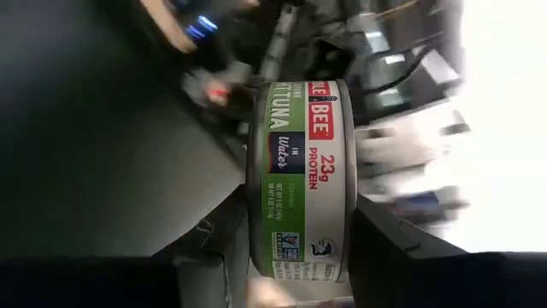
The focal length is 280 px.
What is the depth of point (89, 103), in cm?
37.2
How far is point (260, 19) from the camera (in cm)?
24.6
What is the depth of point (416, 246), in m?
0.062
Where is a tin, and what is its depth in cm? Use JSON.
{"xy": [303, 180], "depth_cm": 8.6}
